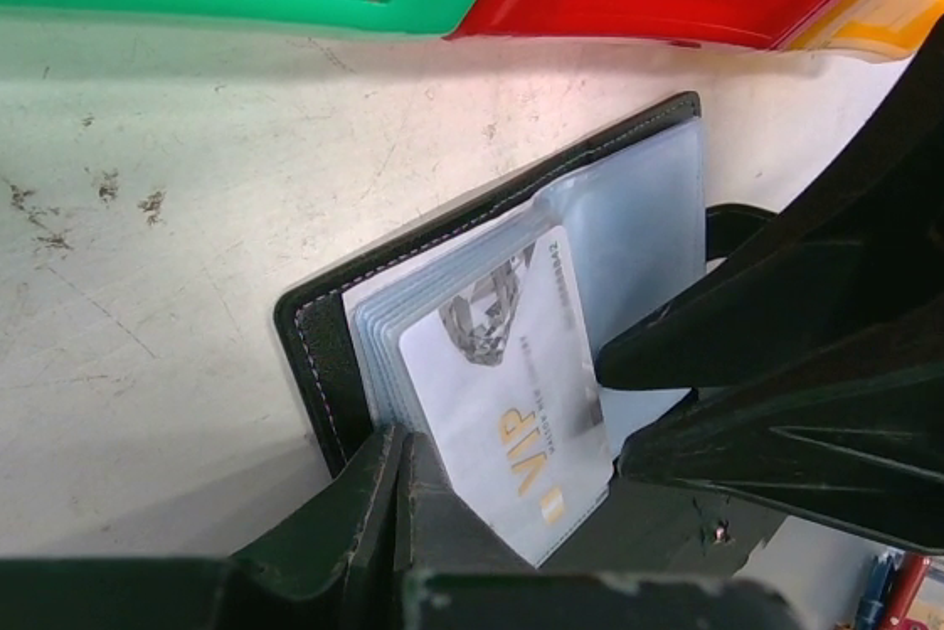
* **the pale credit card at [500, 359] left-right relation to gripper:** right
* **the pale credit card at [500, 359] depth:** 15.8 centimeters
